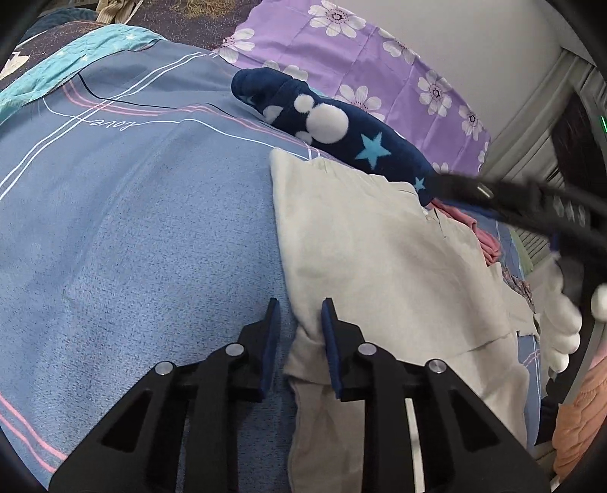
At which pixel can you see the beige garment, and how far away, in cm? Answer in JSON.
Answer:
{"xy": [379, 247], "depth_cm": 17.1}

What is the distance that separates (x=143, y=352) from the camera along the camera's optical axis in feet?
0.251

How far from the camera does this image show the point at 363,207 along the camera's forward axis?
7.72 inches

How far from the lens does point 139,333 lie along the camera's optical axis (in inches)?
3.17

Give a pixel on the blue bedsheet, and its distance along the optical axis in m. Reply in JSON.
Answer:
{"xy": [133, 228], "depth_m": 0.108}

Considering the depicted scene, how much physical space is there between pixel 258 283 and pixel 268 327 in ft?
0.123

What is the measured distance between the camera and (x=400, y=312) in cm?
14.0

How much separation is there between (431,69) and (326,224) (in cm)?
120.4

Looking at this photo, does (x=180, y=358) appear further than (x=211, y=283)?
No

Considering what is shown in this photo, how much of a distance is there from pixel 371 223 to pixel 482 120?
156.2cm

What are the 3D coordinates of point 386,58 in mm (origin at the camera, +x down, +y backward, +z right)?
(-815, -712, 367)

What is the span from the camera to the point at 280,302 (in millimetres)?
121

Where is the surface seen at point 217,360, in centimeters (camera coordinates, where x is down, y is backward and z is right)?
(3.8, -6.9, -2.8)

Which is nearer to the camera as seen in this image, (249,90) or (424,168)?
(249,90)

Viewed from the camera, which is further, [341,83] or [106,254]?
[341,83]

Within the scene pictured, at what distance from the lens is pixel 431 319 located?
0.150m

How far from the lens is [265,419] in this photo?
81 millimetres

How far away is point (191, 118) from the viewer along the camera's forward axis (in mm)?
198

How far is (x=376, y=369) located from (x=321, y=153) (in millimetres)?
261
